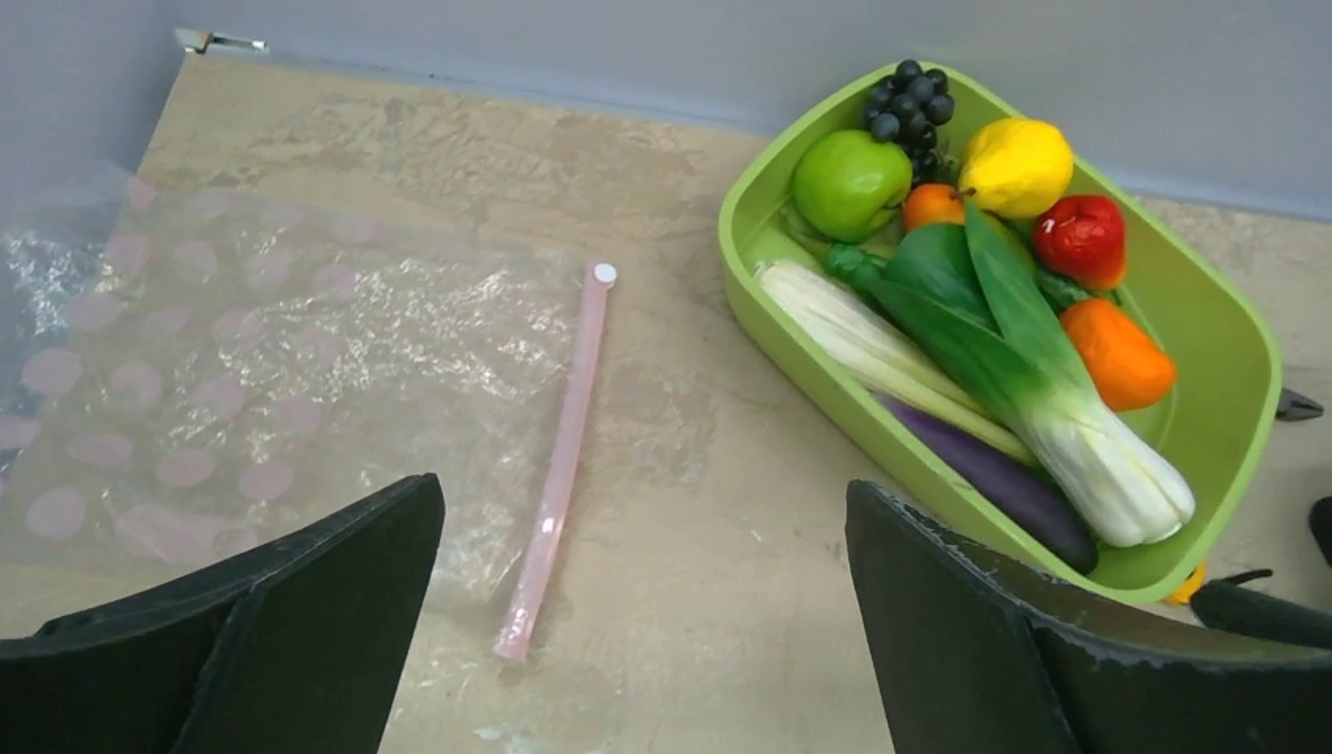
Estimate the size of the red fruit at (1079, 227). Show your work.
True size ≈ 6.1 cm
Opposite edges: (1079, 195), (1079, 281)
Size in pixels = 281 - 195 = 86 px
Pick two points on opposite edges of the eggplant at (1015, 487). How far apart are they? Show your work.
True size ≈ 13.4 cm
Opposite edges: (925, 413), (1097, 555)
Size in pixels = sqrt((1097 - 925)^2 + (555 - 413)^2) = 223 px
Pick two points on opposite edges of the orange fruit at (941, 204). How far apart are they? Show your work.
True size ≈ 3.9 cm
Opposite edges: (903, 210), (962, 201)
Size in pixels = sqrt((962 - 903)^2 + (210 - 201)^2) = 60 px
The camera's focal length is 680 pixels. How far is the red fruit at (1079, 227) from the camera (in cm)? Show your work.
Distance = focal length * true size / size in pixels = 680 * 6.1 / 86 = 48.2 cm
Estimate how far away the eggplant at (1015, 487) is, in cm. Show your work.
Distance = focal length * true size / size in pixels = 680 * 13.4 / 223 = 40.9 cm
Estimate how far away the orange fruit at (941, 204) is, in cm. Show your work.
Distance = focal length * true size / size in pixels = 680 * 3.9 / 60 = 44.2 cm
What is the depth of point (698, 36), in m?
0.502
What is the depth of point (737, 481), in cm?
43.8
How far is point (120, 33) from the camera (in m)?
0.452
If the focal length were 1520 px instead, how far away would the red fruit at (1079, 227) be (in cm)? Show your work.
Distance = focal length * true size / size in pixels = 1520 * 6.1 / 86 = 107.8 cm
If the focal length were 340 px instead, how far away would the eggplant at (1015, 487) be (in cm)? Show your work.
Distance = focal length * true size / size in pixels = 340 * 13.4 / 223 = 20.4 cm
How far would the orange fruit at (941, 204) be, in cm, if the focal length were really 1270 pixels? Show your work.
Distance = focal length * true size / size in pixels = 1270 * 3.9 / 60 = 82.5 cm
